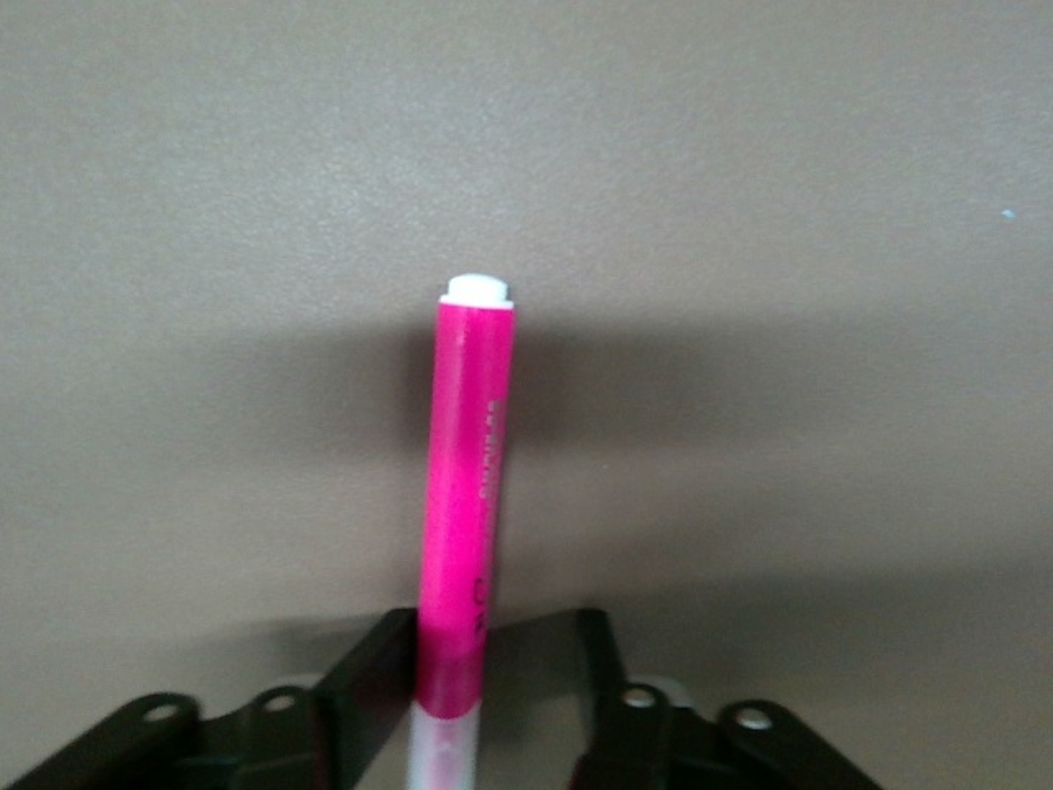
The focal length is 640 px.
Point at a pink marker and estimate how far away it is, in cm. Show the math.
Location: (469, 478)
Edge pixels: (424, 531), (496, 535)
Size in pixels = sqrt((496 - 424)^2 + (535 - 531)^2) = 72 px
Actual size ≈ 1.6 cm
Depth = focal length * actual size / size in pixels = 640 * 1.6 / 72 = 14.2 cm
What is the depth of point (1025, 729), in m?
0.162
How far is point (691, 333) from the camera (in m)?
0.133
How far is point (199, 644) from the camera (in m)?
0.143
